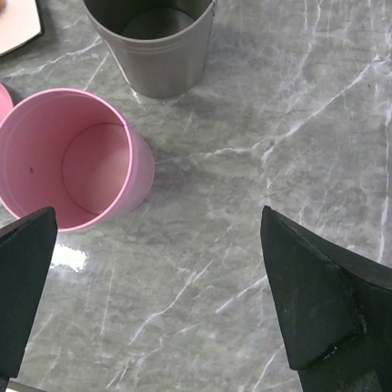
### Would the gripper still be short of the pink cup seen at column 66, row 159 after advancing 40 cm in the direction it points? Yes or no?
no

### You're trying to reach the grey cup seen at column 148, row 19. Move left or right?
left

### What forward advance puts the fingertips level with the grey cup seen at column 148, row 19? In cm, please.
approximately 31.0 cm

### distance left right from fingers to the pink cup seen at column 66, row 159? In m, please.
left: 0.112 m

